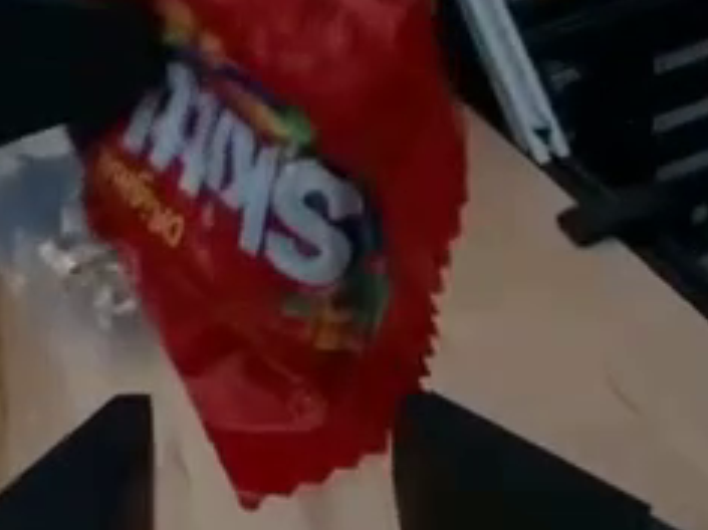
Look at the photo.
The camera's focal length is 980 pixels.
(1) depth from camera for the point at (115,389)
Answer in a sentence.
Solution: The camera is 498 mm from the point at (115,389).
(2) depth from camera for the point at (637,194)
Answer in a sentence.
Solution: The camera is 547 mm from the point at (637,194).
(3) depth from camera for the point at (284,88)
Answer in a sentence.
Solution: The camera is 109 mm from the point at (284,88).
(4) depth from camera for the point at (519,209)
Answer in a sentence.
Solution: The camera is 568 mm from the point at (519,209).
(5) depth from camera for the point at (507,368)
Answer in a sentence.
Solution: The camera is 466 mm from the point at (507,368).
